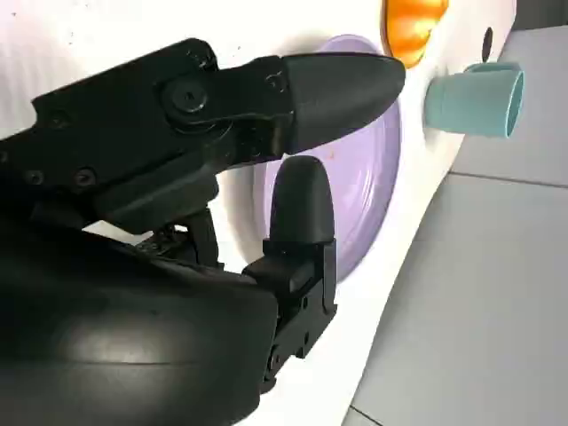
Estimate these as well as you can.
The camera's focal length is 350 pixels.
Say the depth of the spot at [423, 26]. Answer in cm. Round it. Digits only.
31
